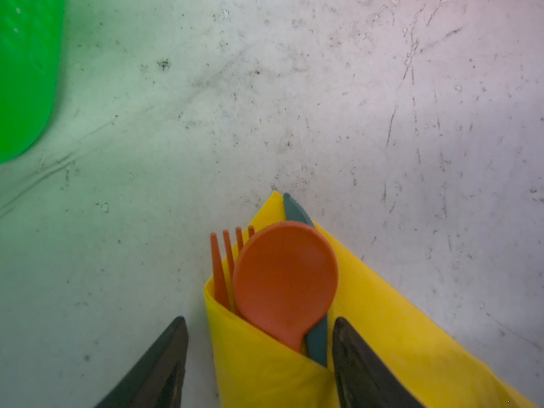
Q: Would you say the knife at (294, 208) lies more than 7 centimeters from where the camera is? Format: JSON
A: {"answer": true}
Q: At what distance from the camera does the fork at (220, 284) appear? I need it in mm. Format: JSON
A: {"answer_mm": 96}
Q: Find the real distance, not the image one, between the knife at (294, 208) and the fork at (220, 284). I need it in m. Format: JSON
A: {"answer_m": 0.044}
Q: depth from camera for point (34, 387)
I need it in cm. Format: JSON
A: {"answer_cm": 8.9}
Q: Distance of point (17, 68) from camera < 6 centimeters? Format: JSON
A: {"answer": false}
